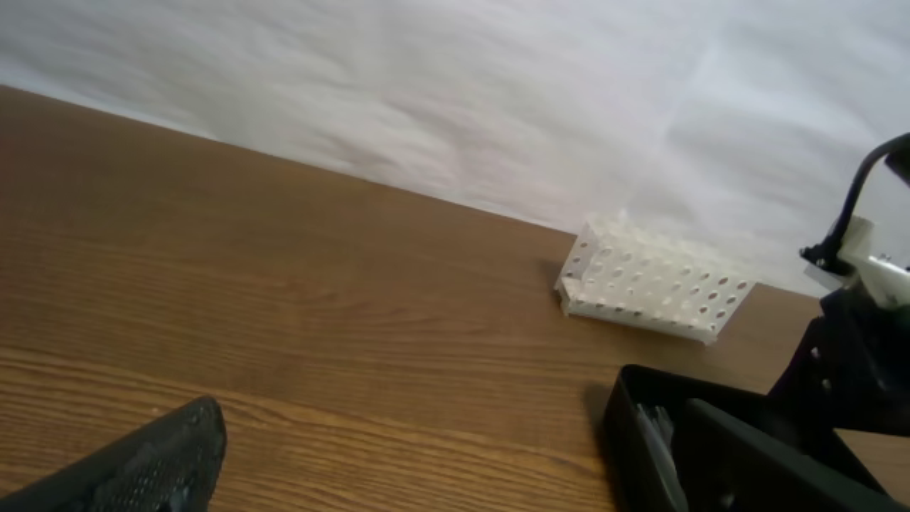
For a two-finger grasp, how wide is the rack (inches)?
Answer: 4.0 in
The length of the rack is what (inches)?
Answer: 7.6 in
